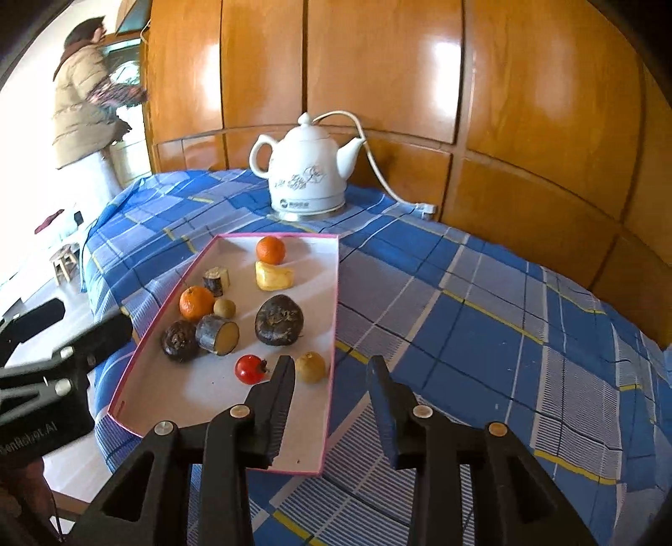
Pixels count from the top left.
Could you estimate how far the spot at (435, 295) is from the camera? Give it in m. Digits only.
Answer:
0.312
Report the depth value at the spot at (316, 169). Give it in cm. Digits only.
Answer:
40.2
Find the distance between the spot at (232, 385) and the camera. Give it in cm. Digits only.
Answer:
20.6
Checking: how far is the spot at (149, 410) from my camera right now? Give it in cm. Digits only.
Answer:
17.6
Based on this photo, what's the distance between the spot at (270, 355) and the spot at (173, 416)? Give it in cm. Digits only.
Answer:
11.0
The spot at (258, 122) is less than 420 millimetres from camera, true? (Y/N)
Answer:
N
